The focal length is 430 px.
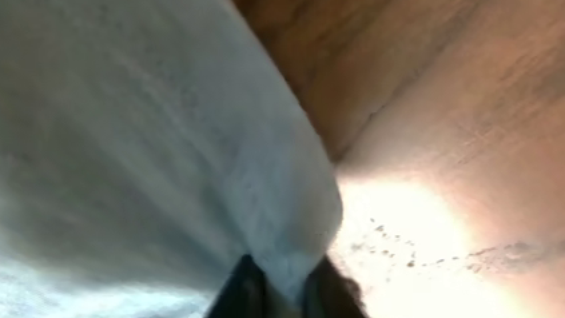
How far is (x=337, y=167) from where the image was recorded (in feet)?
0.294

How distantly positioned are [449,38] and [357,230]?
4.4 centimetres

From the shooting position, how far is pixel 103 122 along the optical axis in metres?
0.085

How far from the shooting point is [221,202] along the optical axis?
0.303 ft

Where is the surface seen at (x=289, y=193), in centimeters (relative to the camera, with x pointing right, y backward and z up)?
(0.1, -8.9, -0.7)

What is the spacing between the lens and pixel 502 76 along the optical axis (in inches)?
3.26

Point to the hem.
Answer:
(215, 50)

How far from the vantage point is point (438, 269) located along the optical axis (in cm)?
10.2

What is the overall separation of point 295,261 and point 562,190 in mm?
60

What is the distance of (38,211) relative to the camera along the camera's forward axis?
93 mm

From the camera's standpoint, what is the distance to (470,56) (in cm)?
8.1

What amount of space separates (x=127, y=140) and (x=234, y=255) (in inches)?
1.32

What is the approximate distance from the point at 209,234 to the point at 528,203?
0.070 m

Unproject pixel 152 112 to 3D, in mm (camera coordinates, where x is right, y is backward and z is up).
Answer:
(-25, -84, 9)

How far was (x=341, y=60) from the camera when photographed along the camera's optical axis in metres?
0.080
